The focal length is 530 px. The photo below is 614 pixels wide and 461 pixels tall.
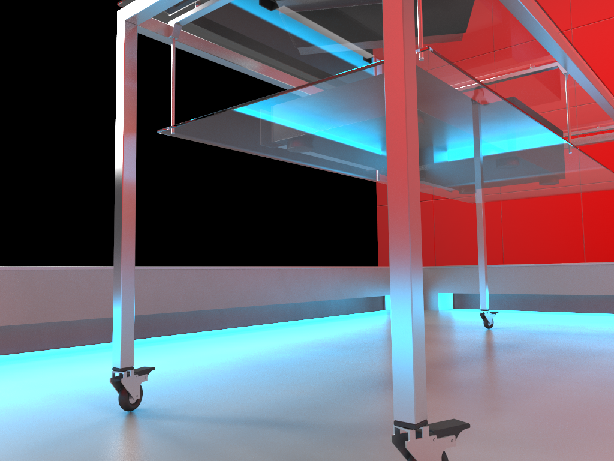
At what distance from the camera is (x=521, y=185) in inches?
63.0

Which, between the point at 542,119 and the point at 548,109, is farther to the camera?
the point at 548,109

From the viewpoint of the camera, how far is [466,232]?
12.4 ft

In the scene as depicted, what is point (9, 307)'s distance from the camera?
138cm

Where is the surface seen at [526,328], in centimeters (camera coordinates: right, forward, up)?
(84, 205, -38)

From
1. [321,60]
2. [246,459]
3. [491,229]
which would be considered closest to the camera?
[246,459]

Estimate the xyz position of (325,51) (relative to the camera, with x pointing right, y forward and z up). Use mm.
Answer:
(40, 1118, 375)

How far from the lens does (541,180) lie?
1520 mm

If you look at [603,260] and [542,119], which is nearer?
[542,119]

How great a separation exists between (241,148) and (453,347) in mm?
900

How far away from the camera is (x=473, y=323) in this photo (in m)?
2.24

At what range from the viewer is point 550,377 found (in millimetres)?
1097

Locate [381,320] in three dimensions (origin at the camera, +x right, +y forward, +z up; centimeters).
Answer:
(35, 247, -42)

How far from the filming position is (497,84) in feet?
4.37

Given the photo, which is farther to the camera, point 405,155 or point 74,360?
point 74,360

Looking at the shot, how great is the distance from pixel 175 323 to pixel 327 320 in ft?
2.57

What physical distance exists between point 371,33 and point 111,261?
6.05 feet

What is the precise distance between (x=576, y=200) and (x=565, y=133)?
174 cm

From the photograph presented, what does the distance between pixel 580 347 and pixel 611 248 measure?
6.48 feet

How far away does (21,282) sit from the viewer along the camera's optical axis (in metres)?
1.40

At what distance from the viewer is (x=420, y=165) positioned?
1276 mm

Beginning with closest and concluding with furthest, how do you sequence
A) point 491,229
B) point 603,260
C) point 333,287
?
point 333,287
point 603,260
point 491,229

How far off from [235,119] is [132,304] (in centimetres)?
35
